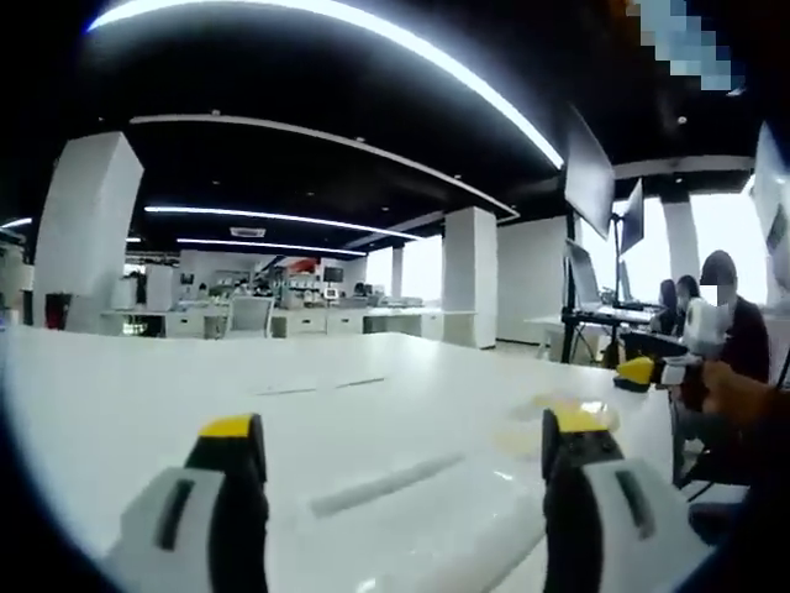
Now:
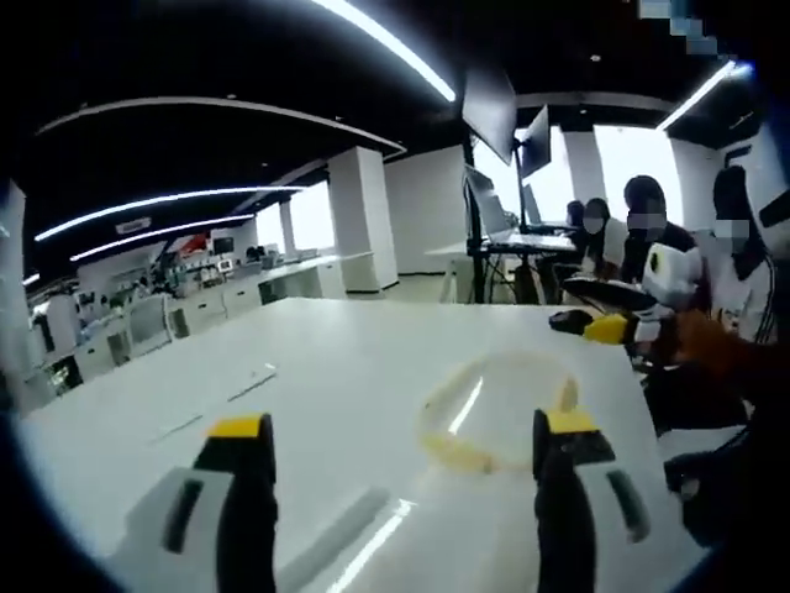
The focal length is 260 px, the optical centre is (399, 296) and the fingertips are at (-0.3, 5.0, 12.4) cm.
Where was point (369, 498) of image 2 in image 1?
[440, 462]
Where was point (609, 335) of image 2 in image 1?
[639, 374]
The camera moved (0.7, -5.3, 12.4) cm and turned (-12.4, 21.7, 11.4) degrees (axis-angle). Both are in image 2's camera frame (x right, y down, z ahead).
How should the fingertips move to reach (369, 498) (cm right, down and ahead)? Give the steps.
Same point in image 1: (440, 462)
Lens distortion: too large to triangulate
Depth ≈ 17.6 cm
Right of the camera ≈ -2.6 cm
Down from the camera ≈ 17.7 cm
From the fingertips = (right, down, depth) − fingertips = (-2.6, 17.7, 17.6) − (-0.3, 5.0, 12.4) = (-2.3, 12.7, 5.2) cm
Is that point where the fingertips would close? no
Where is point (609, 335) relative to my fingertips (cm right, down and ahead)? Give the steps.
Same point in image 1: (639, 374)
Lens distortion: too large to triangulate
Depth ≈ 18.4 cm
Right of the camera ≈ 19.9 cm
Down from the camera ≈ 3.7 cm
From the fingertips = (right, down, depth) − fingertips = (19.9, 3.7, 18.4) − (-0.3, 5.0, 12.4) = (20.2, -1.3, 6.0) cm
Is that point where the fingertips would close? no
